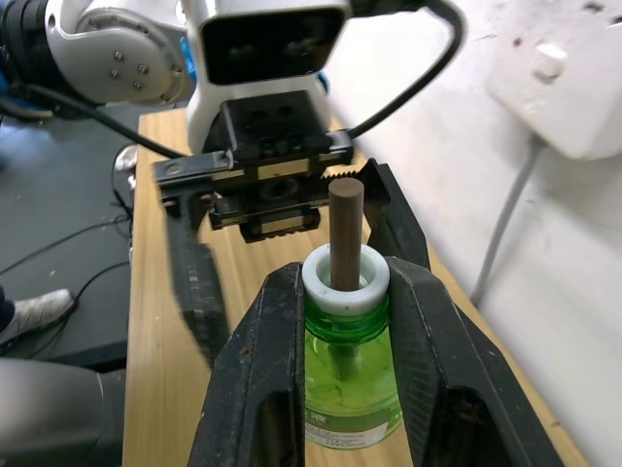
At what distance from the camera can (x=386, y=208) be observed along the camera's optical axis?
0.140 metres

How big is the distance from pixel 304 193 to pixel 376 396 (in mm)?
86

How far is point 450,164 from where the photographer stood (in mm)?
327

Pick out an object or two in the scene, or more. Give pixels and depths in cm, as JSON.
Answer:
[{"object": "green bottle", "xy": [347, 374], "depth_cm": 9.8}]

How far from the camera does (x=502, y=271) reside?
0.956ft

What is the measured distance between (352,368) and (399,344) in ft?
0.066

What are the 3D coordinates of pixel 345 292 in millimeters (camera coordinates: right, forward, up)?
(8, 88, -14)

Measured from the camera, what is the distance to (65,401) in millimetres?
357

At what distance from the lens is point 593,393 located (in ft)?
0.770

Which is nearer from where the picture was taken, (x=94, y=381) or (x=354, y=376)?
(x=354, y=376)

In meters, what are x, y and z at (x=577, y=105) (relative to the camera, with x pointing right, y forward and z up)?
(0.122, 0.172, 0.058)

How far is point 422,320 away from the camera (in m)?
0.071

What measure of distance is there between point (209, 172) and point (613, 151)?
17.9 cm

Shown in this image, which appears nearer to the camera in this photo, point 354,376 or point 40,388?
point 354,376

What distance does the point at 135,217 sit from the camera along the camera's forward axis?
1.398 ft

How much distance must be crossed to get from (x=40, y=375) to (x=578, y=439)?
1.467 ft

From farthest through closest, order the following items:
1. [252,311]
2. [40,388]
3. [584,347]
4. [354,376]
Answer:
[40,388] > [584,347] > [354,376] > [252,311]

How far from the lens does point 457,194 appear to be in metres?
0.327
